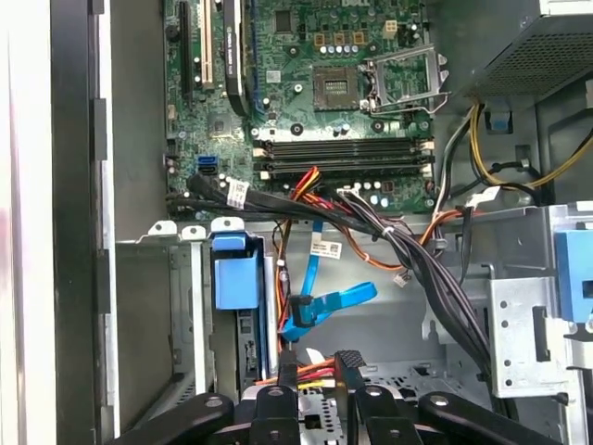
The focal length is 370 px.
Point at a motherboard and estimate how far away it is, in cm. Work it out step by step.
Location: (284, 87)
Endpoints: (167, 107), (434, 107)
Apparent size = 434 - 167 = 267 px
Real size ≈ 24.0 cm
Depth = focal length × real size / apparent size = 370 × 24.0 / 267 = 33.3 cm
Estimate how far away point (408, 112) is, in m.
0.333
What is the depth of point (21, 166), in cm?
35.2
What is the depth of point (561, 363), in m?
0.188
